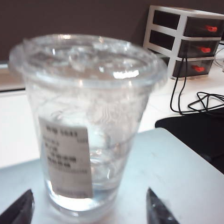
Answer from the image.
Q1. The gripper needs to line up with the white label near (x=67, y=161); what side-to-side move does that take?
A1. 19 mm to the left to line up with the white label near (x=67, y=161).

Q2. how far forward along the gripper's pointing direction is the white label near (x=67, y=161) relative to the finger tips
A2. About 39 mm along the axis.

